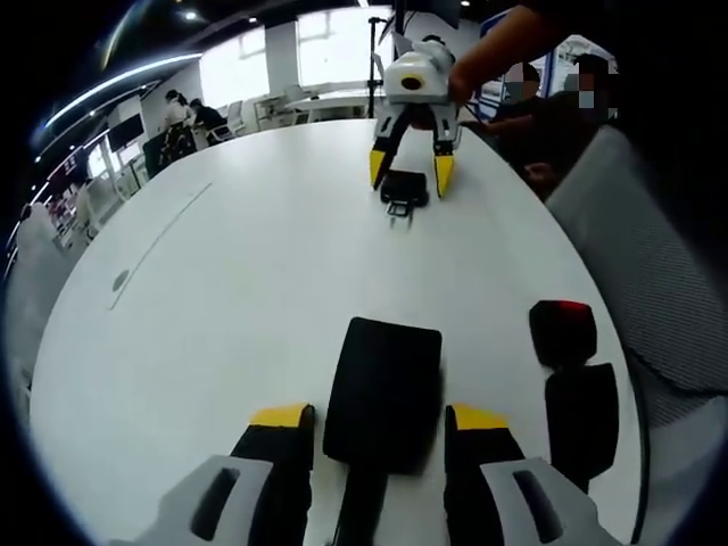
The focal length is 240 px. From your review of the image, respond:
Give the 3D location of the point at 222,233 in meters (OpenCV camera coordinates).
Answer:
(-0.174, -0.063, 0.230)

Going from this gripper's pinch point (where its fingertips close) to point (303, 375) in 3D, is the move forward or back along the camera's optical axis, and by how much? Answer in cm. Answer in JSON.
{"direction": "forward", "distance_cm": 2.1}

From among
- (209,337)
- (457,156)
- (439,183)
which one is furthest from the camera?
(457,156)

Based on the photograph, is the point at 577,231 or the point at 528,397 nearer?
the point at 528,397

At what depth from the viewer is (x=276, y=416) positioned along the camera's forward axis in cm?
8.4

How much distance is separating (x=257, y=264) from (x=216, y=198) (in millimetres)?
205

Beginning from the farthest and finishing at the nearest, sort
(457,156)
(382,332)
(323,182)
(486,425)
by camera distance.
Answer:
1. (457,156)
2. (323,182)
3. (382,332)
4. (486,425)

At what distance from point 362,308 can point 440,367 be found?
0.067 m

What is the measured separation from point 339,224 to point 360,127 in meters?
0.453

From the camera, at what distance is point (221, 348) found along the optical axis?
0.145 meters

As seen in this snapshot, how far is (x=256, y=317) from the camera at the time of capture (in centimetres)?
16.2

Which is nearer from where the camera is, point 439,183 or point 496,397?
point 496,397

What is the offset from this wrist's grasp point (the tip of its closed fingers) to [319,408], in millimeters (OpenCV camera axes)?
(-36, 10, 9)

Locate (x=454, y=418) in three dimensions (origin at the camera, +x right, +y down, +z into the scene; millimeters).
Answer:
(34, 56, 90)

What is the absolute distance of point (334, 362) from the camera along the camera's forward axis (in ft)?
0.470

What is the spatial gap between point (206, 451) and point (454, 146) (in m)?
0.363

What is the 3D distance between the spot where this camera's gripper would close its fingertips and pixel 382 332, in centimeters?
3.7

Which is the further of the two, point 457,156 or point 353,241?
point 457,156

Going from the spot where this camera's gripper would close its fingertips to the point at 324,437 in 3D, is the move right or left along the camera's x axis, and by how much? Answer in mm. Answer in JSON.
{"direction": "left", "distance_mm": 27}

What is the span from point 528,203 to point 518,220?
6.6 cm

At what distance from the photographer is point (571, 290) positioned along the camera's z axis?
0.178m

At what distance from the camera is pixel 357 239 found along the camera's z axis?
21.6 cm

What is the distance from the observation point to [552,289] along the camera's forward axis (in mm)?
179

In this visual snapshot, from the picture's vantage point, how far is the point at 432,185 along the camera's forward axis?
286mm

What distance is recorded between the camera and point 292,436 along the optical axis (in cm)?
7.4

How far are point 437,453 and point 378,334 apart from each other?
0.250ft

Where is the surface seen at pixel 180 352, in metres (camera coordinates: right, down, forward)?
(-0.154, 0.050, 0.140)
